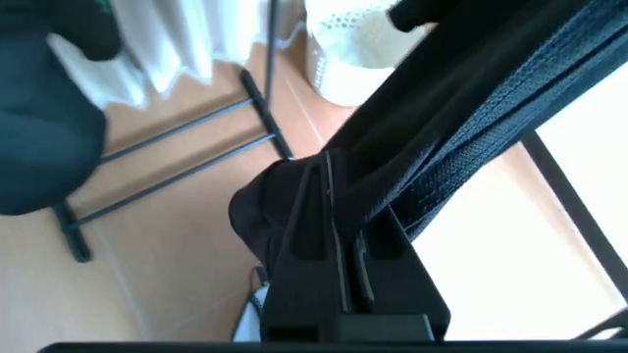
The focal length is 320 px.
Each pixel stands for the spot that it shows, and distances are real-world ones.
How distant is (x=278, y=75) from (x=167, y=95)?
1.430ft

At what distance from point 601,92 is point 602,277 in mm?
779

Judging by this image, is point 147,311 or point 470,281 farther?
point 470,281

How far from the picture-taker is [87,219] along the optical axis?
105.8 centimetres

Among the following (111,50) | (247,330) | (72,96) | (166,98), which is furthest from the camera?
(166,98)

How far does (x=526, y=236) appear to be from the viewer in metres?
1.323

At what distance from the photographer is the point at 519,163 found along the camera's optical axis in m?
1.405

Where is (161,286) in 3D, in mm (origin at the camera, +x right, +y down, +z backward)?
(-502, 368, -1060)

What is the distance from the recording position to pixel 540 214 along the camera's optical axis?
53.51 inches

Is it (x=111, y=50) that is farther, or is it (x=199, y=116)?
(x=199, y=116)

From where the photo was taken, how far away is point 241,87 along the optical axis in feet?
4.191

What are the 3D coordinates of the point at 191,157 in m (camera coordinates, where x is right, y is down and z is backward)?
(-0.441, -0.069, -1.176)

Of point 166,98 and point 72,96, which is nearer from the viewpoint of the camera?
point 72,96

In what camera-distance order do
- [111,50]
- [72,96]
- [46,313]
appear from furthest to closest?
[46,313] > [111,50] > [72,96]

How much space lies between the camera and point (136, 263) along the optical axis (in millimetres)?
1065

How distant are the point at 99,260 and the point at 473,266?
134.9 cm

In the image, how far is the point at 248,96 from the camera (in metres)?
1.268

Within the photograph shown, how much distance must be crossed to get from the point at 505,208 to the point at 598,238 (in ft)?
1.295

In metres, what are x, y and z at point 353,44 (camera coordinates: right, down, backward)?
(0.176, -0.564, -1.375)

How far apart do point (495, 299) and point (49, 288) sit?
1.560 metres

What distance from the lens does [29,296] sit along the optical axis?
0.990m

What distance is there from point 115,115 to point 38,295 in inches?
25.08

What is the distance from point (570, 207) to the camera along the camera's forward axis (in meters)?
1.361
